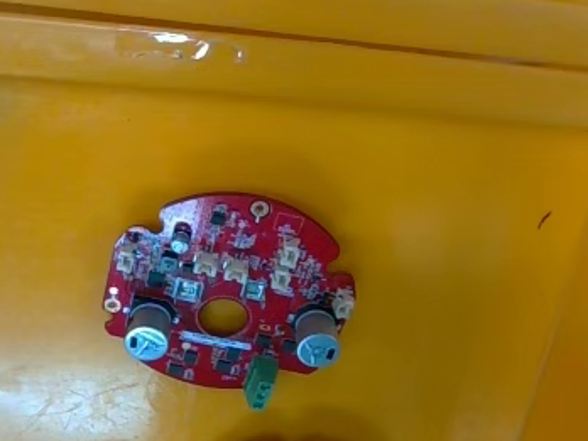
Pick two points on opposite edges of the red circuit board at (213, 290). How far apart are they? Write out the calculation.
Actual size ≈ 9.3 cm
Opposite edges: (105, 290), (353, 290)
Size in the image = 353 - 105 = 248 px
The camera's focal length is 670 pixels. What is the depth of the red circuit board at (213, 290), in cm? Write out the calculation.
Distance = focal length · actual size / size in the image = 670 · 9.3 / 248 = 25.1 cm
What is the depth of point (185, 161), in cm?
23.8
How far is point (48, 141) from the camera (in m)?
0.233
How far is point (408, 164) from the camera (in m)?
0.244
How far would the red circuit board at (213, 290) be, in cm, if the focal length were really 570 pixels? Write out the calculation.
Distance = focal length · actual size / size in the image = 570 · 9.3 / 248 = 21.4 cm
